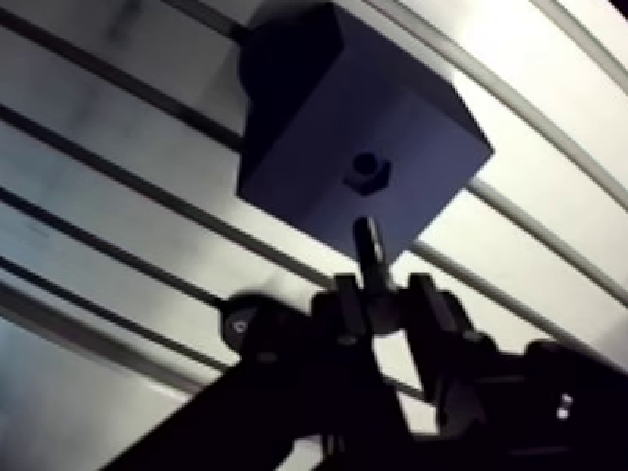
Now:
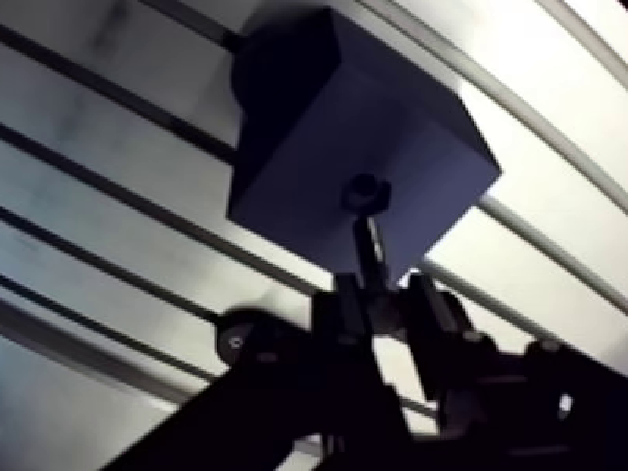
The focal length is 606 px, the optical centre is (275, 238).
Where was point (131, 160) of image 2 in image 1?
[141, 148]
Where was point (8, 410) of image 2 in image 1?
[15, 399]
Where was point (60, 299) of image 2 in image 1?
[69, 285]
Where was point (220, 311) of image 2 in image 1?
[225, 296]
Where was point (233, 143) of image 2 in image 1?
[239, 130]
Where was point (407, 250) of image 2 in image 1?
[405, 227]
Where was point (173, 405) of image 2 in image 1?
[180, 394]
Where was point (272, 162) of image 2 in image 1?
[279, 142]
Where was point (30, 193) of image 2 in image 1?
[43, 181]
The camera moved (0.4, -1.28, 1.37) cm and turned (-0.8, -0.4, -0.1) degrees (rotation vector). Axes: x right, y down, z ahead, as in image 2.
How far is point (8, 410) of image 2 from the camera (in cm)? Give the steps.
In image 1: (15, 399)
Lens distortion: too large to triangulate
Depth by eye: about 40.4 cm
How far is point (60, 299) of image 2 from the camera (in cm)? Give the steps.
In image 1: (69, 285)
Lens distortion: too large to triangulate
Depth by eye: about 34.8 cm
